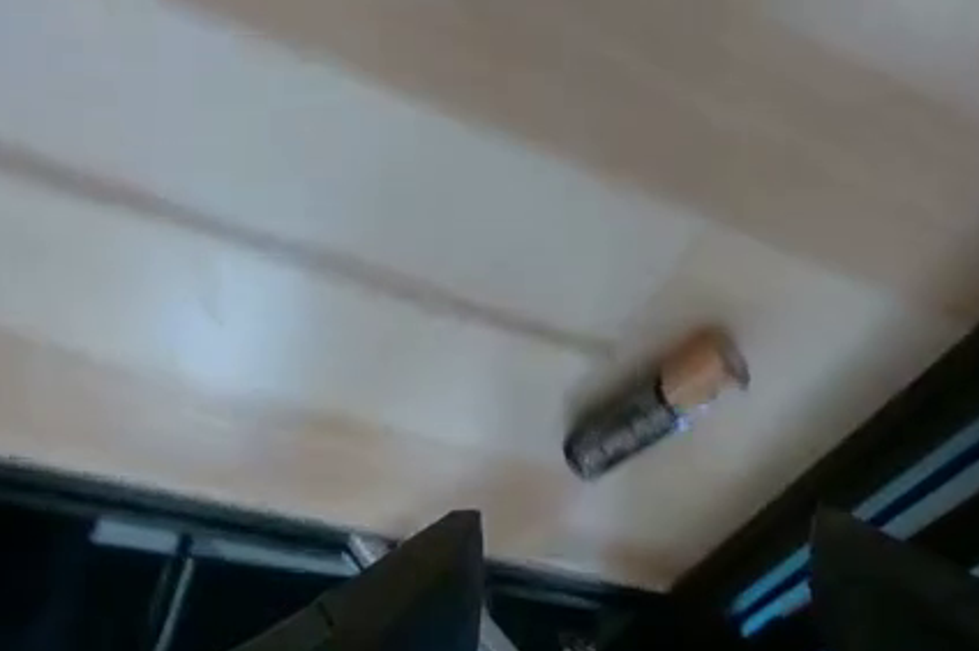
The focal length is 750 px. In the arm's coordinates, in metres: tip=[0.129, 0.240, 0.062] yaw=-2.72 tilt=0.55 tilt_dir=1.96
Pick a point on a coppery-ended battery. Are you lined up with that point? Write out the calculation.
Coppery-ended battery: pixel (643, 414)
Spot straight below the gripper: (637, 249)
Offset right in the picture: about 0.004 m
Offset up in the picture: about -0.048 m
Picture right, in the arm's axes = (cos(yaw), sin(yaw)) = (cos(-2.72), sin(-2.72)) = (-0.912, -0.409)
Picture up, in the arm's axes = (-sin(yaw), cos(yaw)) = (0.409, -0.912)
Move = offset right * picture right + offset up * picture up = 0.004 * (-0.912, -0.409) + (-0.048) * (0.409, -0.912) = (-0.023, 0.042) m
Target = tip + move = (0.129, 0.240) + (-0.023, 0.042) = (0.106, 0.282) m
Distance to move = sqrt((-0.023)^2 + 0.042^2) = 0.048 m
Lined up (within 0.02 m)? 0.048 >= 0.02, so no
